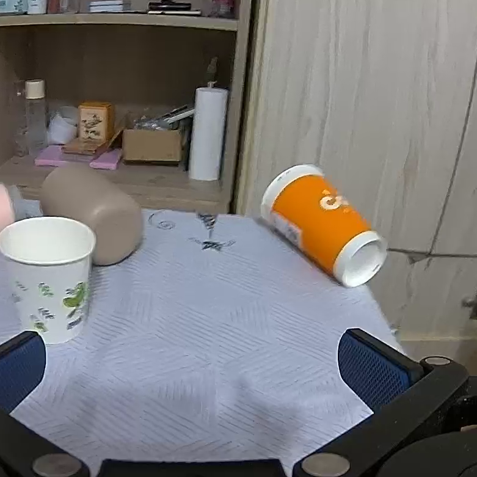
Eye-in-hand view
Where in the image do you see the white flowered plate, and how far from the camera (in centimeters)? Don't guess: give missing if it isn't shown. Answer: missing
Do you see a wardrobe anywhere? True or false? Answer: true
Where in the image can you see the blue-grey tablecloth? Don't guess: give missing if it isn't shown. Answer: (214, 328)
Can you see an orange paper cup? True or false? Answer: true
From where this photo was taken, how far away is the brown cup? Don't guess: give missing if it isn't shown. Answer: The camera is 40.4 centimeters from the brown cup.
